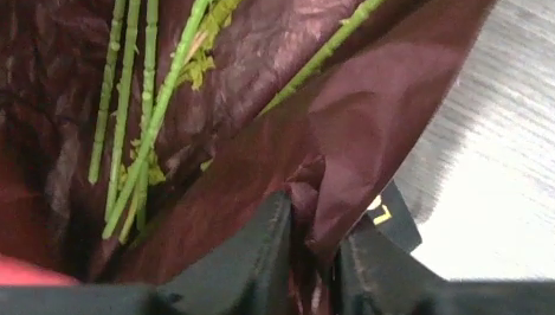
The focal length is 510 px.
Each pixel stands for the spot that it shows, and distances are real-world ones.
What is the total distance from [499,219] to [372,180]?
0.396 ft

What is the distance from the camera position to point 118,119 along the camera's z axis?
25.8 centimetres

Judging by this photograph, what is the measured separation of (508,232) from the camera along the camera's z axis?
0.216 m

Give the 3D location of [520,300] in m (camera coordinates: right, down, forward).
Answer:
(0.016, 0.009, 0.032)

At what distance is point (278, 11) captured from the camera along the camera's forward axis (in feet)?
0.645

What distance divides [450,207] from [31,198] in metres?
0.201

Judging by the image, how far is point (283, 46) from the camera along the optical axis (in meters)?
0.201

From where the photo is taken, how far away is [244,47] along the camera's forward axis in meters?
0.211

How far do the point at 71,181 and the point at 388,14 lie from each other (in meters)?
0.185

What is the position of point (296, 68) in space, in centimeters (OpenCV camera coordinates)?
(0.8, -3.5, 20.0)

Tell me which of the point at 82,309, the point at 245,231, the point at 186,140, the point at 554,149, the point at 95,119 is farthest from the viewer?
the point at 95,119

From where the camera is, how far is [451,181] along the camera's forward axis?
0.712 ft

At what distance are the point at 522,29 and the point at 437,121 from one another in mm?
49

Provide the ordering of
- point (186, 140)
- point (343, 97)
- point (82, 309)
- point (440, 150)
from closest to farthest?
point (82, 309) → point (343, 97) → point (440, 150) → point (186, 140)

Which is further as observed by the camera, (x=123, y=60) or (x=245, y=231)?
(x=123, y=60)

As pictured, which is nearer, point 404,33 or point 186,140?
point 404,33

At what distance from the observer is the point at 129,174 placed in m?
0.260

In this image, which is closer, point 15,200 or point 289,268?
point 289,268

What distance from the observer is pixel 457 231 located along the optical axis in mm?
225

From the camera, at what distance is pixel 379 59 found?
0.139 meters

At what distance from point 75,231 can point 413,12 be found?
204mm

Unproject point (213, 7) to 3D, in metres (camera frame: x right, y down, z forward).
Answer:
(-0.025, -0.060, 0.204)

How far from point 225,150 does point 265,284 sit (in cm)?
13.1
